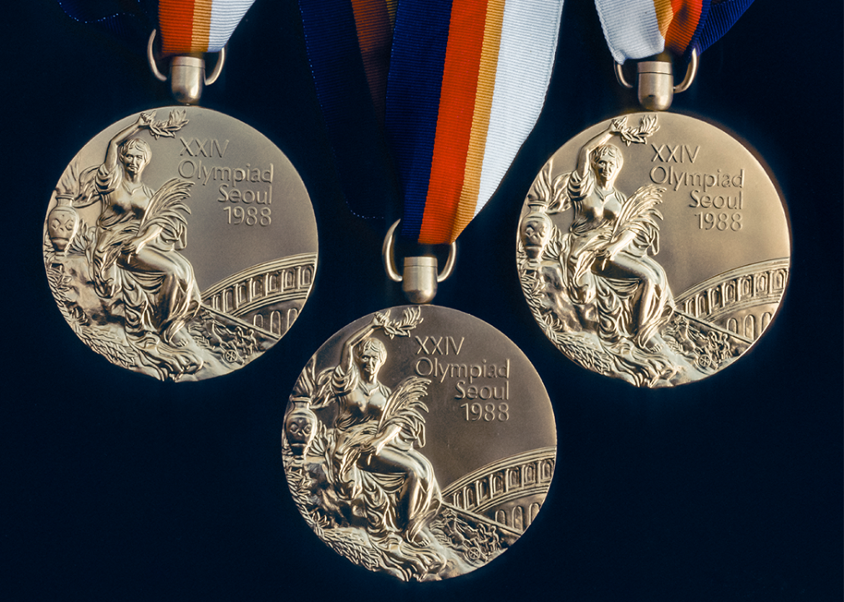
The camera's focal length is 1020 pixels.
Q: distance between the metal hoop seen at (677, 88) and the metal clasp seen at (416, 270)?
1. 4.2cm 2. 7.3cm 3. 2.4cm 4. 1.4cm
2

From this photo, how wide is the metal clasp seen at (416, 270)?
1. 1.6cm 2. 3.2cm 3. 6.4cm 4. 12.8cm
1

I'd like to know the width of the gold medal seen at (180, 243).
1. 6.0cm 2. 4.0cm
1

